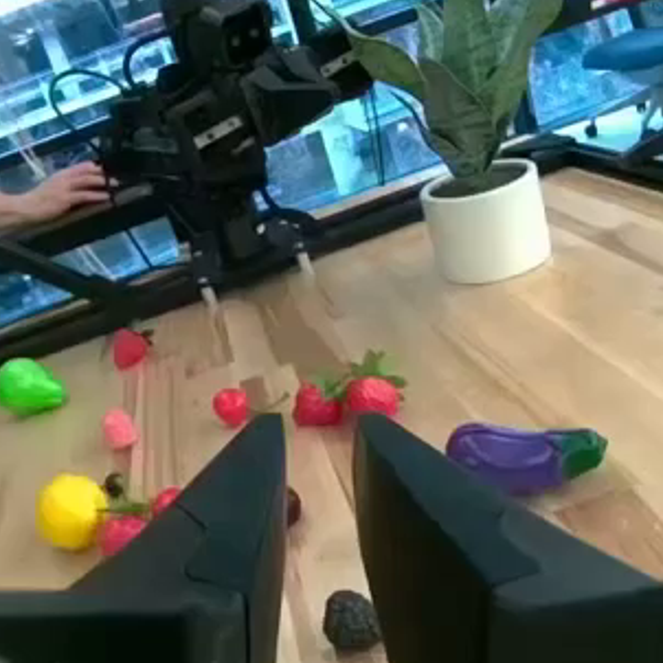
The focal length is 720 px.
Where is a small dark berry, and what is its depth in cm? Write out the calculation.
Location: (350, 617)
Edges: (352, 591), (352, 650)
Apparent size = 650 - 591 = 59 px
True size ≈ 2.3 cm
Distance from the camera = focal length × true size / apparent size = 720 × 2.3 / 59 = 28.1 cm
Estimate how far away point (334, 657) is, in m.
0.302
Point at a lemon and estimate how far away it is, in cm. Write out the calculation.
Location: (73, 501)
Edges: (54, 545), (83, 476)
Apparent size = √((83 - 54)² + (545 - 476)²) = 75 px
True size ≈ 4.3 cm
Distance from the camera = focal length × true size / apparent size = 720 × 4.3 / 75 = 41.3 cm
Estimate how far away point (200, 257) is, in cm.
80.6
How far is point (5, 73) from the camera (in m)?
3.350
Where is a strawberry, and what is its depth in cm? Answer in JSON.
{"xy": [130, 341], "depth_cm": 67.4}
